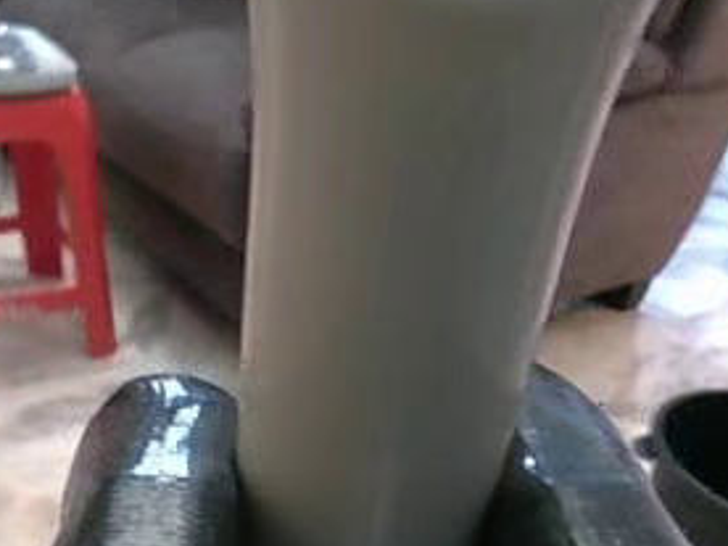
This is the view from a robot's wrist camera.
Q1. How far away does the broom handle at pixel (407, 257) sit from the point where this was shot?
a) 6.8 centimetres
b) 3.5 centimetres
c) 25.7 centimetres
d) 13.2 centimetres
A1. a) 6.8 centimetres

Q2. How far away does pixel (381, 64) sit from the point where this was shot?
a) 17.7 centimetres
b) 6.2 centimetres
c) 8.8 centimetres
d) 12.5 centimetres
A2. b) 6.2 centimetres

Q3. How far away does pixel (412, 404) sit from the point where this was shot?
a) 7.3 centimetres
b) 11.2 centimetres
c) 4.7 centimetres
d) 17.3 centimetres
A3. a) 7.3 centimetres

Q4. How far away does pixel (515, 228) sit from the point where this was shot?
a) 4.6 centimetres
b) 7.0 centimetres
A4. b) 7.0 centimetres

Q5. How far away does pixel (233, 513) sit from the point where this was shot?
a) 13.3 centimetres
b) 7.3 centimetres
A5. b) 7.3 centimetres

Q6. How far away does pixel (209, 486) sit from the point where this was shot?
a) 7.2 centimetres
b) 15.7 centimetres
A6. a) 7.2 centimetres

